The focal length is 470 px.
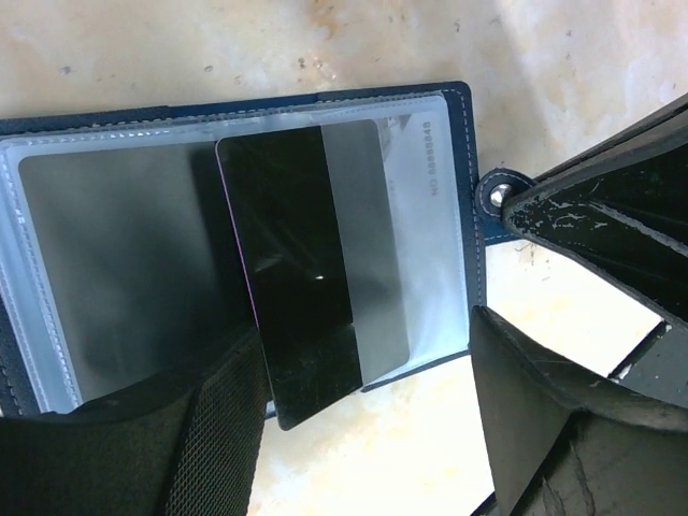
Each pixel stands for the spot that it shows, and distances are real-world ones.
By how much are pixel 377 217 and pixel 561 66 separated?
10.6 centimetres

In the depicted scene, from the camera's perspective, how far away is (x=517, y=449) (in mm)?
96

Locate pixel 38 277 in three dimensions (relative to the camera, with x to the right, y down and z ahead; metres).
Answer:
(-0.079, 0.005, 0.124)

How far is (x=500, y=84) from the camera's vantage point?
17.5cm

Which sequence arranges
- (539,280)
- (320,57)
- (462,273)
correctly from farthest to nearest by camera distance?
(539,280) → (462,273) → (320,57)

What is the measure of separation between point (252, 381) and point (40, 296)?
0.196ft

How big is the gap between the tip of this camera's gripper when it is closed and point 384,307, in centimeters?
1.2

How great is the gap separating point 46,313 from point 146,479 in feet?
0.262

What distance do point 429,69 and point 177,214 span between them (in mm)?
99

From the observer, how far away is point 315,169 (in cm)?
14.2

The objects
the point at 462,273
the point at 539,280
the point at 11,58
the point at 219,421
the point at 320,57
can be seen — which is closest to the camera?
the point at 219,421

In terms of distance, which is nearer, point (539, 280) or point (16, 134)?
point (16, 134)

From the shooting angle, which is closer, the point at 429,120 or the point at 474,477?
the point at 429,120

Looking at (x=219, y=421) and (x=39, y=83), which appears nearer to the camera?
(x=219, y=421)

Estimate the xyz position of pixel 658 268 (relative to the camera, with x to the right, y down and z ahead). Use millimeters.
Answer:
(96, 3, 134)

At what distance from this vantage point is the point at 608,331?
222 millimetres

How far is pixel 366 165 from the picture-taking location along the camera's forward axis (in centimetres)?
15.1

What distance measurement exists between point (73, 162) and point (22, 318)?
43 mm

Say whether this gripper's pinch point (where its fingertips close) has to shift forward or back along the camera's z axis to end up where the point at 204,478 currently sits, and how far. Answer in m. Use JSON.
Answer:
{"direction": "back", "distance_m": 0.061}

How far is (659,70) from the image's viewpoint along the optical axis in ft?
0.672

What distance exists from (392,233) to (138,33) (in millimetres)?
95

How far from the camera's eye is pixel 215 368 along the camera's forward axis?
0.317 ft

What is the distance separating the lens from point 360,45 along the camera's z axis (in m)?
0.153

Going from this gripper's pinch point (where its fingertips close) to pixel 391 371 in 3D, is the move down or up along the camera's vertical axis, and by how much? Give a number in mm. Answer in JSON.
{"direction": "down", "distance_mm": 21}

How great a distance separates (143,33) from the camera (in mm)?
131

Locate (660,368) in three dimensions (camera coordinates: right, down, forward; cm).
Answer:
(17.2, 6.0, 23.9)

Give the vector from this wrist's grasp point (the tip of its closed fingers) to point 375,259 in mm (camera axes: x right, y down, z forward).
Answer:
(1, -19, 7)
